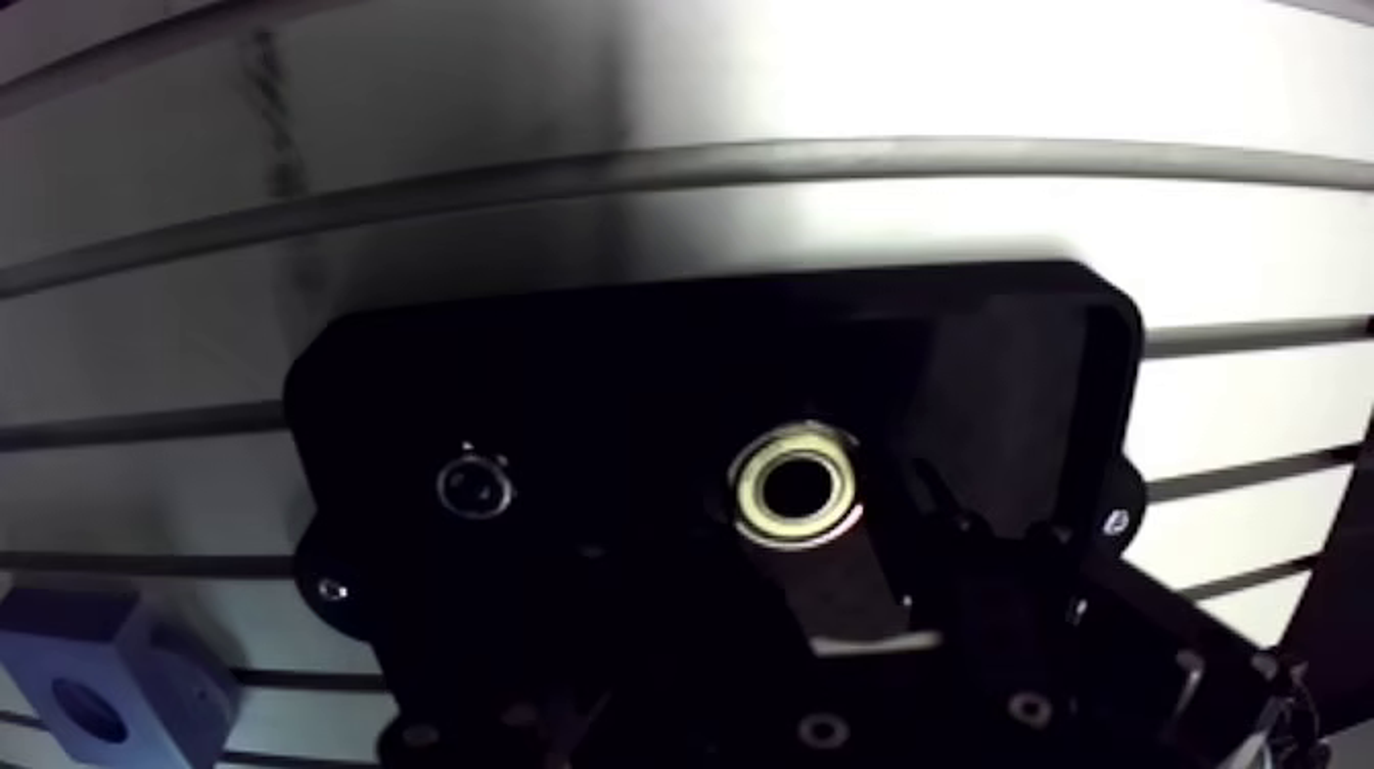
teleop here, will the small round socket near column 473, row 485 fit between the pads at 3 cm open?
yes
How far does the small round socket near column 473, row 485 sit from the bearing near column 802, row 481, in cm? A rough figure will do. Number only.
8
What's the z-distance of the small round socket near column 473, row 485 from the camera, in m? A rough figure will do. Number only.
0.18
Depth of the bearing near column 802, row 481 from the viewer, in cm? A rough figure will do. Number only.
18
